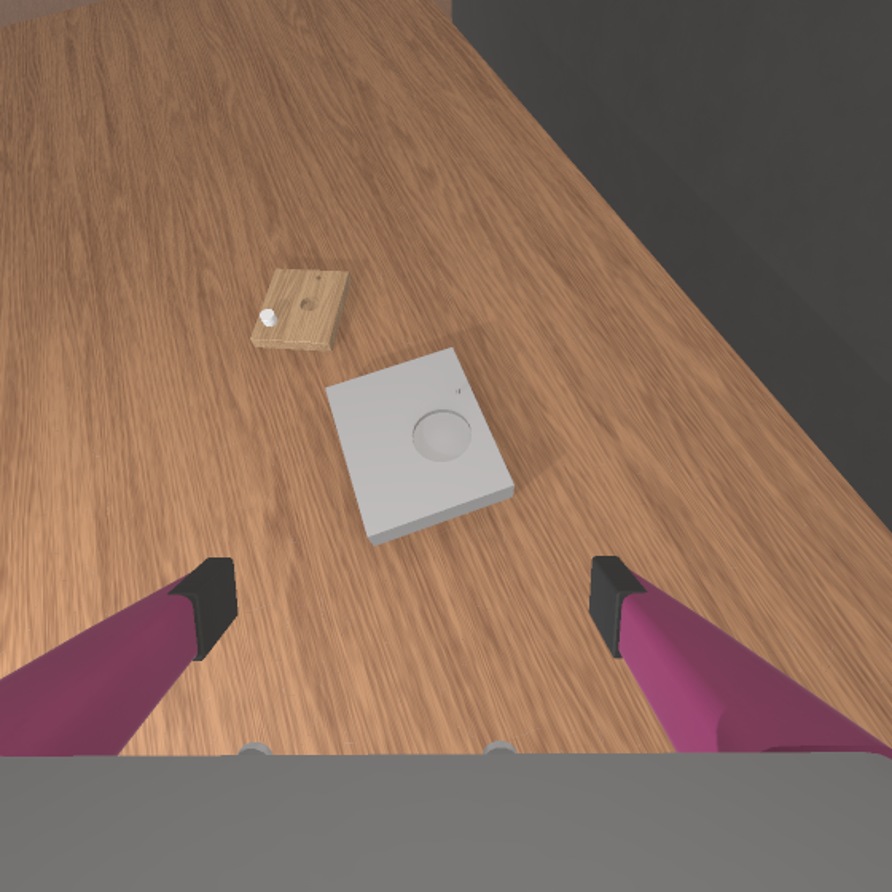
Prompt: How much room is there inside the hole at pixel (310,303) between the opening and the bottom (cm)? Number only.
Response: 0.8

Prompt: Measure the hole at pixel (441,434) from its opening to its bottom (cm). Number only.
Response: 0.6

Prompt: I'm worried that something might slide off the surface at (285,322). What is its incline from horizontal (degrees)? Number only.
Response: 1

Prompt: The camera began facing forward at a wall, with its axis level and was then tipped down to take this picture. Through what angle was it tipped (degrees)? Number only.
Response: 63

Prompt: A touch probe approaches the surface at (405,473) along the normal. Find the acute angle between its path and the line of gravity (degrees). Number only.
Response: 0

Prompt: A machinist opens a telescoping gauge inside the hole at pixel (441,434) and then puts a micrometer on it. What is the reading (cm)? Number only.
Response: 5.5

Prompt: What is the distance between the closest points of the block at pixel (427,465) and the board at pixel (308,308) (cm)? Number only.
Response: 6.5

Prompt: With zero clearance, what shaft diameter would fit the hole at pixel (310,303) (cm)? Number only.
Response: 2.2

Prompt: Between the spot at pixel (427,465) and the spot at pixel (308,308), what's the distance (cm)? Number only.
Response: 25.6

